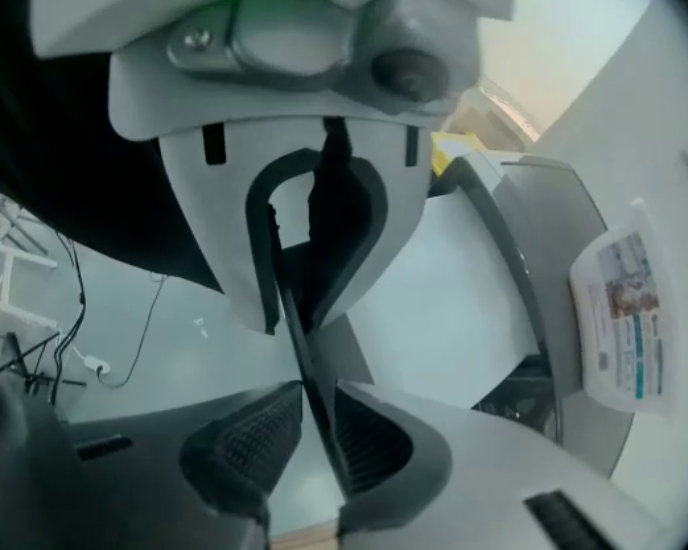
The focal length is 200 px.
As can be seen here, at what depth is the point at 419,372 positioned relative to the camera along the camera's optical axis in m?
0.134

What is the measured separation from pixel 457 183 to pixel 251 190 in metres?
0.200

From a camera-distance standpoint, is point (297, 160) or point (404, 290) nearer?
point (297, 160)

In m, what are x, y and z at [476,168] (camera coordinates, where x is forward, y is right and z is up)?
(0.162, 0.126, 0.101)

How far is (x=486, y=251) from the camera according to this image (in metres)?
0.169

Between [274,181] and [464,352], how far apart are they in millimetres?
174

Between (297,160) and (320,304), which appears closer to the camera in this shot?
(297,160)

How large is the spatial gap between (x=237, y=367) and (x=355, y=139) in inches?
37.61

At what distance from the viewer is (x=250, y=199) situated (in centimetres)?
7.3

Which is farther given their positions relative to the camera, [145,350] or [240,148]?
[145,350]

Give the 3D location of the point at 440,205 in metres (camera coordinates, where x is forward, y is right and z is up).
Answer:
(0.177, 0.091, 0.066)

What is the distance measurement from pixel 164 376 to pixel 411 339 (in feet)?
3.716

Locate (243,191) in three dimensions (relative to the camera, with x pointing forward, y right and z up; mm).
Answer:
(70, -39, 34)

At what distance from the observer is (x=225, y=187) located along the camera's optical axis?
6.6cm

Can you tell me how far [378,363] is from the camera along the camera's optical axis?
132 millimetres

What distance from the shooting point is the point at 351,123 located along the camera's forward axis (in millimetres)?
71

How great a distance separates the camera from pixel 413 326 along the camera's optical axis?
14.3 centimetres

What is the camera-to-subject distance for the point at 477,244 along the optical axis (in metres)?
0.170

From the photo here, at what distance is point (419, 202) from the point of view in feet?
0.342

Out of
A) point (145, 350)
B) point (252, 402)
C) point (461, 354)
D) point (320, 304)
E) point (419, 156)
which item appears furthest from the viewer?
point (145, 350)

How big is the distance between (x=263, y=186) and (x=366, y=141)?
0.047 meters

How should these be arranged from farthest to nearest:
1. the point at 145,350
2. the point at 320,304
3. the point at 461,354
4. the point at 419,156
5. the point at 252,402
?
the point at 145,350 → the point at 461,354 → the point at 320,304 → the point at 419,156 → the point at 252,402

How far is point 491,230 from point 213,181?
221 millimetres
